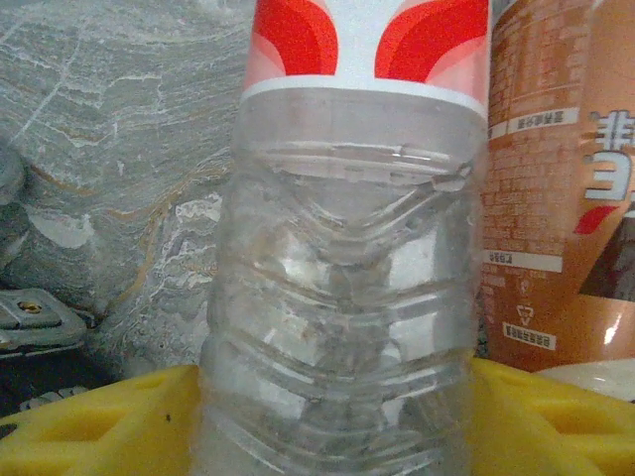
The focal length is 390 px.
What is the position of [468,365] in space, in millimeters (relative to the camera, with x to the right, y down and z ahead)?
(33, 29, 87)

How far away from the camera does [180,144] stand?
148 millimetres

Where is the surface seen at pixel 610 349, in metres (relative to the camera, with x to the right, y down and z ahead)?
(0.060, 0.023, 0.080)

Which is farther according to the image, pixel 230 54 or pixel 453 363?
pixel 230 54

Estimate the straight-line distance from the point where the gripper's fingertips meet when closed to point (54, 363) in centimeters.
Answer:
7.9

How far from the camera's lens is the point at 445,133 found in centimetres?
8.4

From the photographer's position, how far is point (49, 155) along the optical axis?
0.154 meters

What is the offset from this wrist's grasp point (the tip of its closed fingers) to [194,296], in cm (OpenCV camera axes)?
(-4.6, -1.5, 4.5)

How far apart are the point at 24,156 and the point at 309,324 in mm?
148

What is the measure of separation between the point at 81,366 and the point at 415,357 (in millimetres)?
101

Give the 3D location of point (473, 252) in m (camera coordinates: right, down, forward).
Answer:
(0.035, 0.003, 0.091)

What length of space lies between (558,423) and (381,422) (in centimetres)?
3.3

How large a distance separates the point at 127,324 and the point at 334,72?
0.113m

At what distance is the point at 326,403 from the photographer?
0.260ft

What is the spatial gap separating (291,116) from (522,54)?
0.184 ft

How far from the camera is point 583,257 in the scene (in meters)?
0.080

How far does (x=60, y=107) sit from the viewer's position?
0.157 m

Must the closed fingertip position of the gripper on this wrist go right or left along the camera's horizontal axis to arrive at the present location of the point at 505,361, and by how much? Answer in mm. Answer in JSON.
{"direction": "right", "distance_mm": 44}

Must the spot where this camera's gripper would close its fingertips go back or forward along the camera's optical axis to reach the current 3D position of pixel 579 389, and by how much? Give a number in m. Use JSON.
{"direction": "back", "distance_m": 0.020}

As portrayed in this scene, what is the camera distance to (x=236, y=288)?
0.088 metres

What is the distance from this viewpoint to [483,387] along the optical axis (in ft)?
0.257

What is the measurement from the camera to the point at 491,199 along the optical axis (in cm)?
9.7

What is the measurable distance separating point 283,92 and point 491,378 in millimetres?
75

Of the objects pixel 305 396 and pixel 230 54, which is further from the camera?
pixel 230 54

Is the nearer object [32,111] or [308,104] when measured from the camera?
[308,104]
